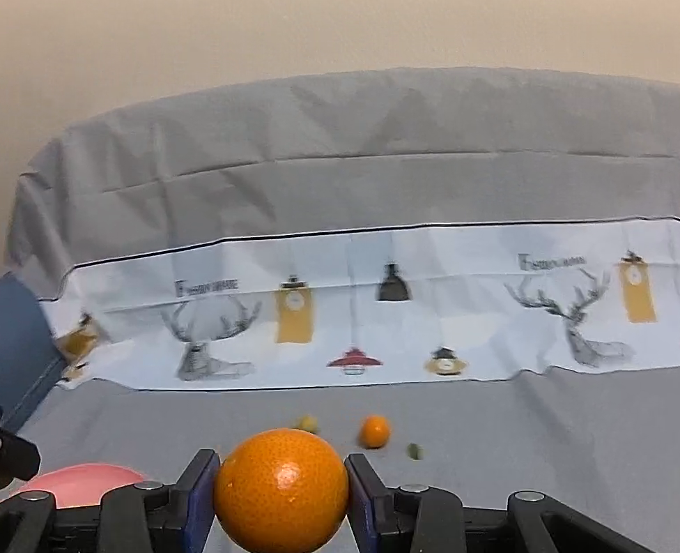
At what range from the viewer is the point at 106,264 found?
2.817 feet

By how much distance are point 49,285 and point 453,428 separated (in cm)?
70.6

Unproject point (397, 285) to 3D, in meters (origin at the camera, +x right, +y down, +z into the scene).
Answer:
(0.098, 0.015, 0.892)

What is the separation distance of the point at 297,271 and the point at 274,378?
0.662 feet

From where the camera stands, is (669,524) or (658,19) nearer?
(669,524)

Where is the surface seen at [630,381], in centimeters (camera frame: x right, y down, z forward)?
(42.7, 13.8, 66.7)

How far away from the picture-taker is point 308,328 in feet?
2.842

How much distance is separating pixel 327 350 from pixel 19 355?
19.17 inches

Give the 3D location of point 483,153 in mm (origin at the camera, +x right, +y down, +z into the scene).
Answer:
(257, -221, 890)

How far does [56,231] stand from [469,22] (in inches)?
34.35

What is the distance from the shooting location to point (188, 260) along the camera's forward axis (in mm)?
881

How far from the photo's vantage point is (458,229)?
89.5 cm

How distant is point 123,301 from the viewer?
880 millimetres

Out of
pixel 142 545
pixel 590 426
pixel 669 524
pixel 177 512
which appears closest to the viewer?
pixel 142 545

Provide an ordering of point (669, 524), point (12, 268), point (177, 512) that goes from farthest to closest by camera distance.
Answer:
point (12, 268) > point (669, 524) > point (177, 512)

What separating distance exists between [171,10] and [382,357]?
2.576 feet

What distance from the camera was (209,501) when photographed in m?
0.110

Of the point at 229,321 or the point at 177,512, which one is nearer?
the point at 177,512

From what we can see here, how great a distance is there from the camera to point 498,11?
91.6 cm

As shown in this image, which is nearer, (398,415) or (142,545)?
(142,545)

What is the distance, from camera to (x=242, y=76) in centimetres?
96.3

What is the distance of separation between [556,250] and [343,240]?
382 mm

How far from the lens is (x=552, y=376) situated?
0.687 metres
